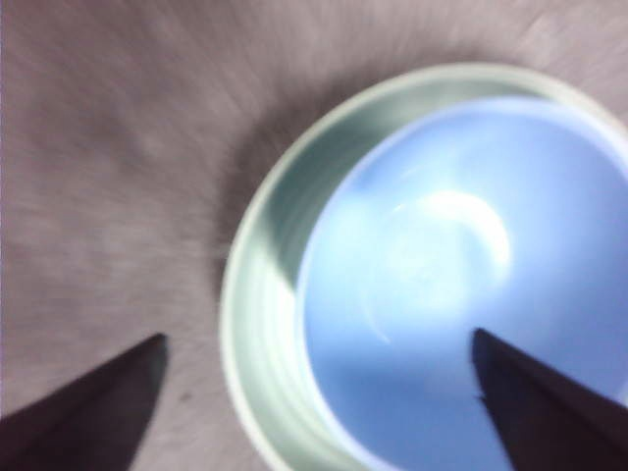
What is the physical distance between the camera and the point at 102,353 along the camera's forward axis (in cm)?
19.3

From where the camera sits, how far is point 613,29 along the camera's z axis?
20.2 centimetres

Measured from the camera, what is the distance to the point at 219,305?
7.76 inches

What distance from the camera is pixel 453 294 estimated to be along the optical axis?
0.21 metres

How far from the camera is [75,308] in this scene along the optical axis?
189 mm

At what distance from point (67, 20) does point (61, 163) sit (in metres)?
0.06

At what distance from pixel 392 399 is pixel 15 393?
0.16 m

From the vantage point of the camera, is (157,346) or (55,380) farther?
(55,380)

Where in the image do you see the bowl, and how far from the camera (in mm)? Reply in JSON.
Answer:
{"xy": [451, 276], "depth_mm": 207}

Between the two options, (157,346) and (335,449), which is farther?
(335,449)

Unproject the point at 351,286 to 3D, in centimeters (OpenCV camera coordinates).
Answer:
(1.3, 2.2, 19.2)

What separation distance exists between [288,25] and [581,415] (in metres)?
0.17

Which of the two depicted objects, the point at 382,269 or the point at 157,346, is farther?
the point at 382,269

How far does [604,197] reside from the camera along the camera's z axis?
16.2 cm

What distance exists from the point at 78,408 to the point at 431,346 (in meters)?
0.15

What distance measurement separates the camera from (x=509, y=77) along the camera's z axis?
172 mm

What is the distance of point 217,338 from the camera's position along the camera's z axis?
199 millimetres

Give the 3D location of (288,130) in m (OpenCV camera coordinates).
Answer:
(-0.014, -0.045, 0.190)
